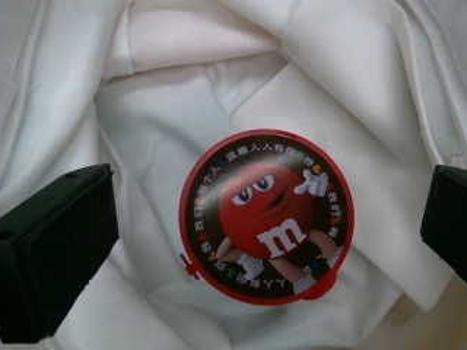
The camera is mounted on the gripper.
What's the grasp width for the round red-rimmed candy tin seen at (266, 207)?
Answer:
2.5 in
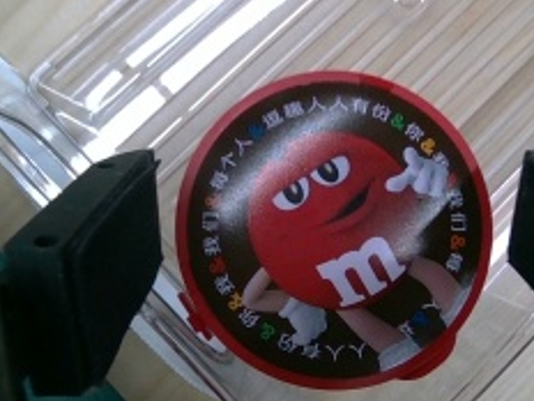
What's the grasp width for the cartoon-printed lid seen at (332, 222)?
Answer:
2.2 in
